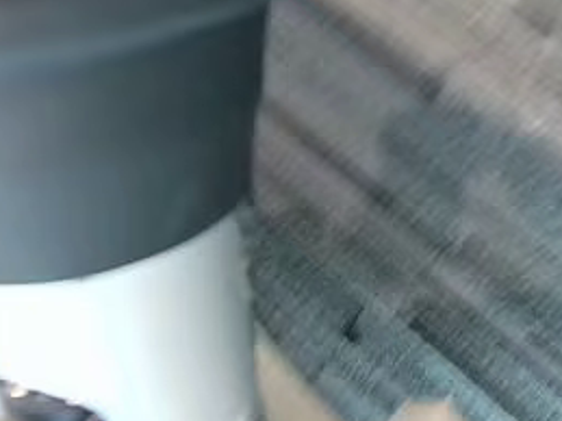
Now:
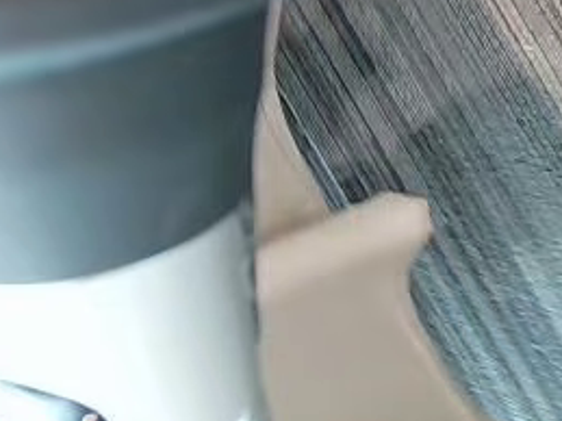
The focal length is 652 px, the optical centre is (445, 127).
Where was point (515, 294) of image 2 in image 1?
out of view
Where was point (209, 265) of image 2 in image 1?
on the gripper
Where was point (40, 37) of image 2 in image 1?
on the gripper
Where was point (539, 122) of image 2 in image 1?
out of view
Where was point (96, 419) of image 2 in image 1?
on the gripper
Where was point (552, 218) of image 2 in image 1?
out of view
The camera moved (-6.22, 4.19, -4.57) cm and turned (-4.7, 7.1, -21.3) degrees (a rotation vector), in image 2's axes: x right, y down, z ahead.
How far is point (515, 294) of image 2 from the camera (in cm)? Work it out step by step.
In image 1: out of view, so can't triangulate
Estimated depth ~ 66.0 cm
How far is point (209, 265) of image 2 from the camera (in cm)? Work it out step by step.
In image 1: it moves with the camera, so can't triangulate
Estimated depth ~ 7.3 cm
